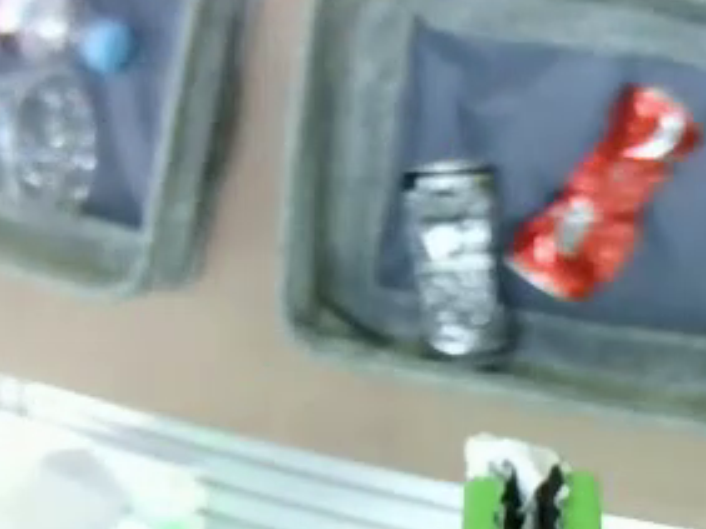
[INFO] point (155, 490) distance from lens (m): 0.788
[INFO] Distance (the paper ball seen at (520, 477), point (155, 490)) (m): 0.699
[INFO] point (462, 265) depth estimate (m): 0.496
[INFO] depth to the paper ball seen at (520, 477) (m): 0.141
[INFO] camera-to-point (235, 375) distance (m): 0.603
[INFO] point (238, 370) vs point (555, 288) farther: point (238, 370)
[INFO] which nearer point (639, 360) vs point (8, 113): point (639, 360)
